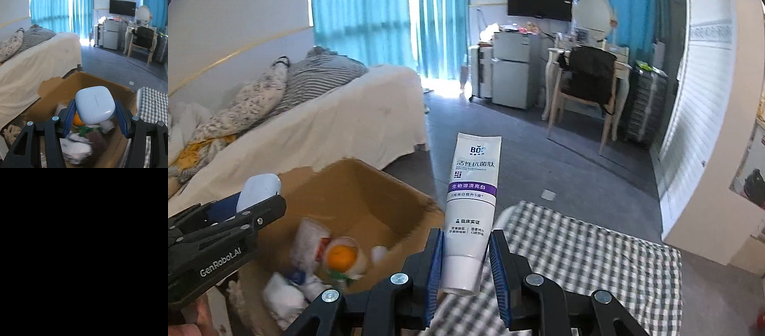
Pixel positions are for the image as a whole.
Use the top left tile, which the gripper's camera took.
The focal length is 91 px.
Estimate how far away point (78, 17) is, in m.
2.664
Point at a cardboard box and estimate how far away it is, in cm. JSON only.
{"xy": [98, 80], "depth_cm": 33.4}
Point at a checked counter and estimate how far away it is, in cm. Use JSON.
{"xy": [164, 110], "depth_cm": 31.3}
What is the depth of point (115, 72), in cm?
148.4
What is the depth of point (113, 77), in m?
1.373
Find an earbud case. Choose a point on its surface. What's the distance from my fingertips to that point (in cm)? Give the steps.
Where the fingertips would meet: pixel (94, 102), depth ~ 13.1 cm
Earbud case: pixel (95, 104), depth ~ 10.1 cm
Forward = object depth - fingertip depth = 10.1 - 13.1 = -3.0 cm
Right of the fingertips ~ 0.1 cm
Down from the fingertips ~ -0.4 cm
Total distance = sqrt(forward**2 + right**2 + down**2) = sqrt((-3.0)**2 + 0.1**2 + (-0.4)**2) = 3.0 cm
